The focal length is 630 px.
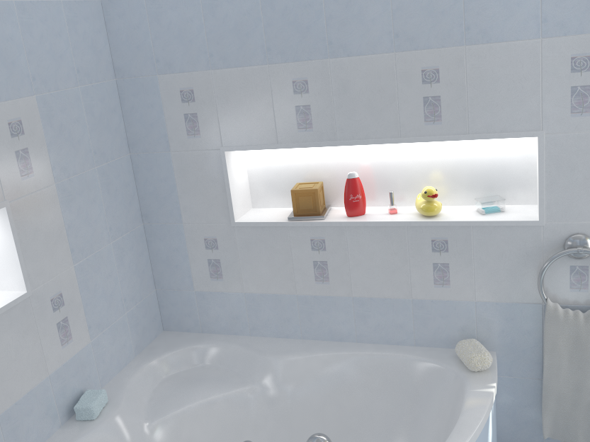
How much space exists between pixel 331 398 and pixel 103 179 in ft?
4.37

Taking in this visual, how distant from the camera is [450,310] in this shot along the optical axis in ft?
8.41

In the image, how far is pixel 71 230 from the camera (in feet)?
8.07

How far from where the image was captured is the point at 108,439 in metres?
2.38

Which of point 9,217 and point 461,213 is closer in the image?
point 9,217

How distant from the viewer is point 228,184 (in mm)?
2701

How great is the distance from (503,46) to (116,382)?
2027 mm

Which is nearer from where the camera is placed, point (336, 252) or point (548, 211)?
point (548, 211)

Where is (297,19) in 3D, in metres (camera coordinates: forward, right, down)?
(2.38, 0.01, -0.77)

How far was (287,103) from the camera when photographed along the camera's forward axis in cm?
250

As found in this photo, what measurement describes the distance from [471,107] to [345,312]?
1.02 m

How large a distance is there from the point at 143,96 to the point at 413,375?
1642mm

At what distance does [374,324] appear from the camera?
2699 mm

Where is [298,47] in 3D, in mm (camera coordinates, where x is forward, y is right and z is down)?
(2414, 14, -672)

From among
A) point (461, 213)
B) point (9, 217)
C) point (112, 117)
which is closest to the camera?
point (9, 217)

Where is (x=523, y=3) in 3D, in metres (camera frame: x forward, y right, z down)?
(2.11, 0.78, -0.74)

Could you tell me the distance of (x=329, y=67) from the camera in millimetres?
2401

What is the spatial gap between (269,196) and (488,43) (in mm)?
1173

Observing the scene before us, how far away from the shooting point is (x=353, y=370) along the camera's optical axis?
8.76ft

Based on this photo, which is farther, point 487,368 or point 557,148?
point 487,368

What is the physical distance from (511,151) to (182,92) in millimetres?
1365

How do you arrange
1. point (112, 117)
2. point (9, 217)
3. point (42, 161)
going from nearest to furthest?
point (9, 217), point (42, 161), point (112, 117)

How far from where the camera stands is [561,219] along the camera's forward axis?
2.30 m
